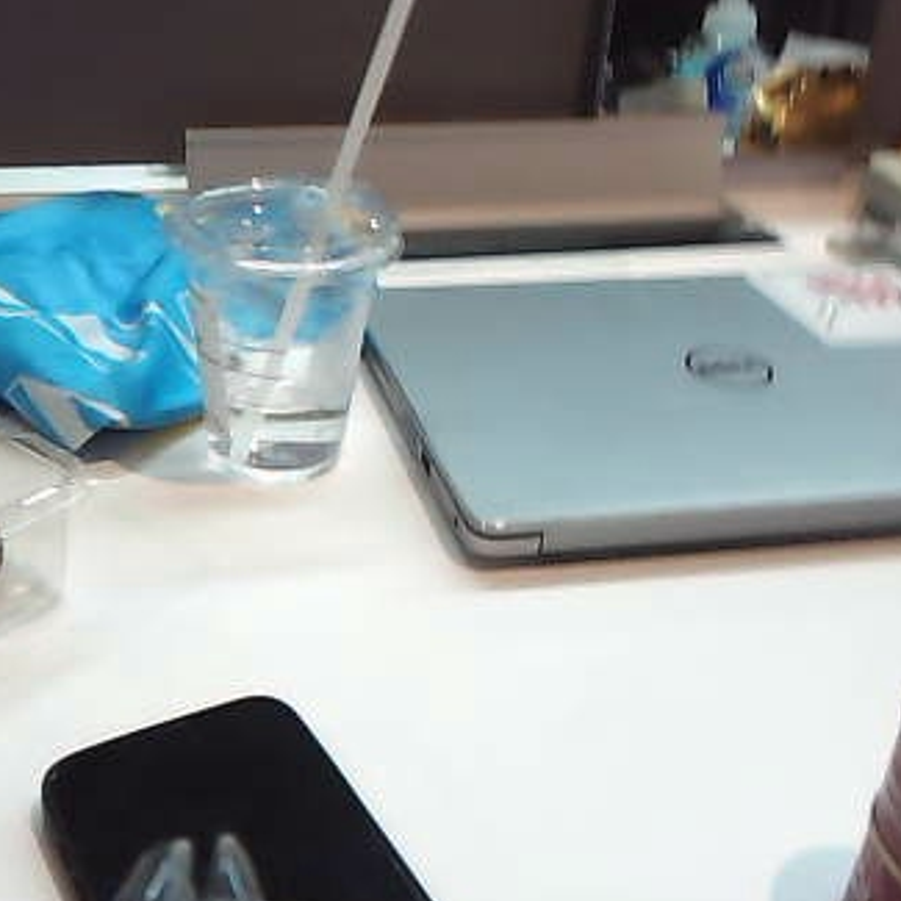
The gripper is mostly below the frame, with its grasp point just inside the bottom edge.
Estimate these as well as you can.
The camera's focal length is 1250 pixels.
Operator: Tell me the along-axis distance from the gripper's tips to the black phone seen at x=253, y=830.
Robot: 18.2 cm
